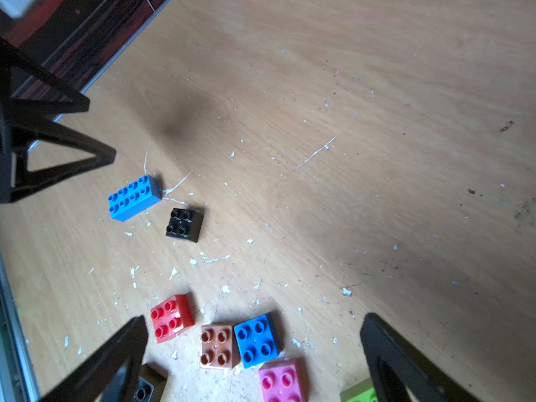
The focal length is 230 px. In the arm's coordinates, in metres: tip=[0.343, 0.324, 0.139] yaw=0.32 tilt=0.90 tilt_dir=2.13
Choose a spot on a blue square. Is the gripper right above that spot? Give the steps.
Blue square: at (257, 339)
Spot straight below the gripper: (288, 313)
Offset right in the picture ≈ -0.025 m
Offset up in the picture ≈ -0.019 m
Picture right, in the arm's axes = (cos(yaw), sin(yaw)) = (cos(0.32), sin(0.32)) = (0.949, 0.315)
Picture up, in the arm's axes = (-sin(yaw), cos(yaw)) = (-0.315, 0.949)
Move = offset right × picture right + offset up × picture up = -0.025 × (0.949, 0.315) + (-0.019) × (-0.315, 0.949) = (-0.018, -0.026) m
Target = tip + move = (0.343, 0.324) + (-0.018, -0.026) = (0.325, 0.298) m
Length of the move = √((-0.018)² + (-0.026)²) = 0.032 m
Lined up (within 0.02 m)? 0.032 ≥ 0.02, so no
